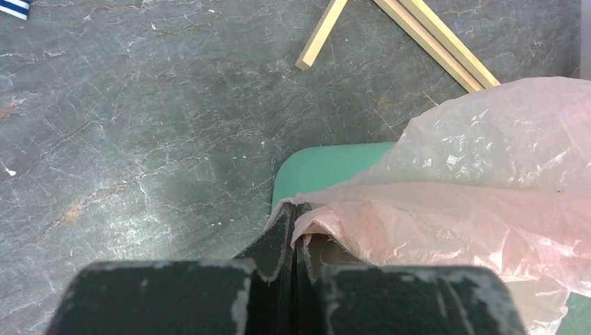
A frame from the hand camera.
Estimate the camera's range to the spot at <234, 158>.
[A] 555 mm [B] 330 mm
B

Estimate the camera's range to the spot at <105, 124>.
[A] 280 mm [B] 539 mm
A

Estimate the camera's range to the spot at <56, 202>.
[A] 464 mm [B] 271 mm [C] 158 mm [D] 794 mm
B

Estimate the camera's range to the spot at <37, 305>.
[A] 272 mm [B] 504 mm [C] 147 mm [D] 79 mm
A

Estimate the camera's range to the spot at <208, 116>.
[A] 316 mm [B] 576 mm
A

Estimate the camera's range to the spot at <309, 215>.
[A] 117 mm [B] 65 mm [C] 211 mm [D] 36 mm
A

